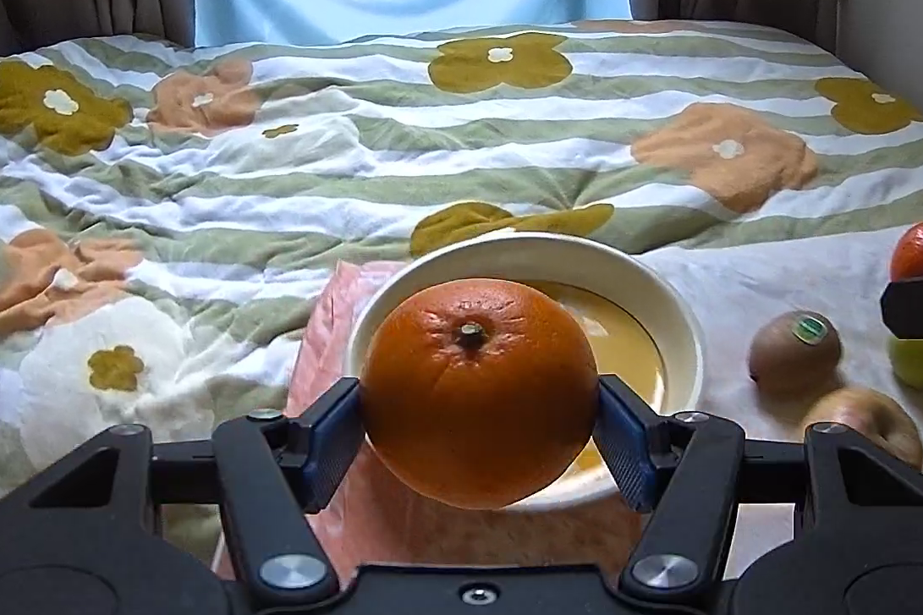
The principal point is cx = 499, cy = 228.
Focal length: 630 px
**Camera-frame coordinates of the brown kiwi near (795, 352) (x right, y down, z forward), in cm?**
(18.0, 6.0, 32.3)

